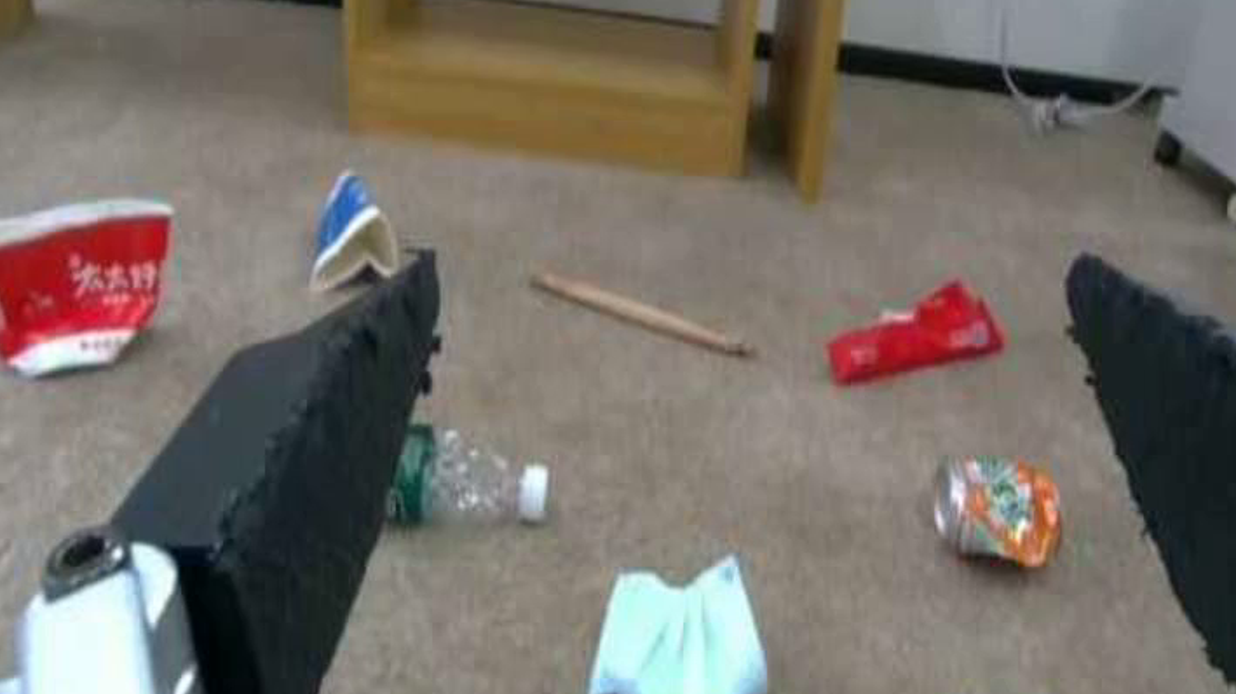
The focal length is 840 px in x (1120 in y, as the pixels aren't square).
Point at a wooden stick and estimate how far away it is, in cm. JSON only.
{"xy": [576, 290], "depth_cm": 93.6}
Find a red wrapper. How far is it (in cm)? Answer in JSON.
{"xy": [947, 330], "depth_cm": 92.9}
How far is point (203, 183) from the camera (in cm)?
104.5
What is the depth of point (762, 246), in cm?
111.7
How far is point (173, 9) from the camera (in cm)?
158.2
